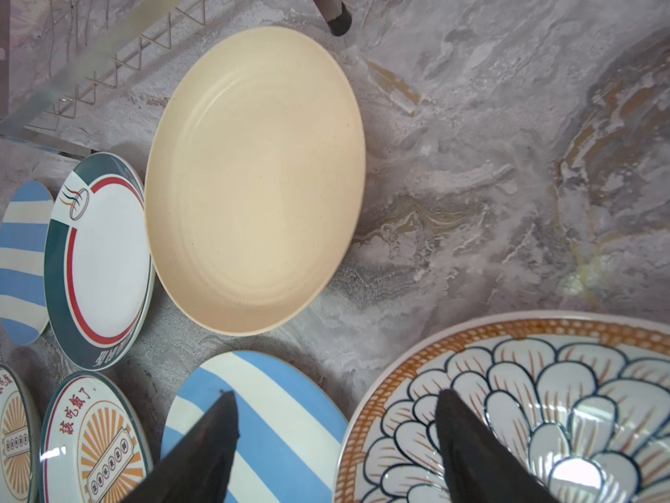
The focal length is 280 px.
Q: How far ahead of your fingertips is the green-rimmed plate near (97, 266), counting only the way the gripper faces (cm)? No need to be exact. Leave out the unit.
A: 21
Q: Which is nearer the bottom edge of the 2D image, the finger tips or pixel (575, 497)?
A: pixel (575, 497)
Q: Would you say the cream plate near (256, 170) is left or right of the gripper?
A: left
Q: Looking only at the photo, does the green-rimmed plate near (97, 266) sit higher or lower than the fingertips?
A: higher
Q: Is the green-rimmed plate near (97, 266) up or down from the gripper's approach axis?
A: down
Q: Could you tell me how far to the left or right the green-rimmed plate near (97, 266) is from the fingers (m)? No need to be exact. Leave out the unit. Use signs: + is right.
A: -0.26
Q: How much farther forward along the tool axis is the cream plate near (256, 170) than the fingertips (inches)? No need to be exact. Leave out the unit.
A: 7
